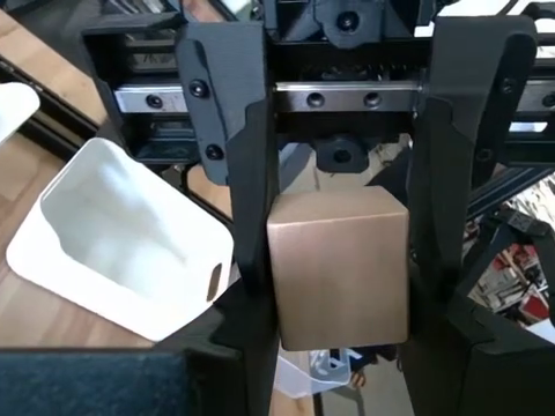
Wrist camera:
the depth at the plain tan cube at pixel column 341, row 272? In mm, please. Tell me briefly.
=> Roughly 85 mm.
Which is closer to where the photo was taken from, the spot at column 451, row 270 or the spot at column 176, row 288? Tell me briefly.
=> The nearer one is the spot at column 451, row 270.
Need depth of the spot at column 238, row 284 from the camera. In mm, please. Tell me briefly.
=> Approximately 86 mm.
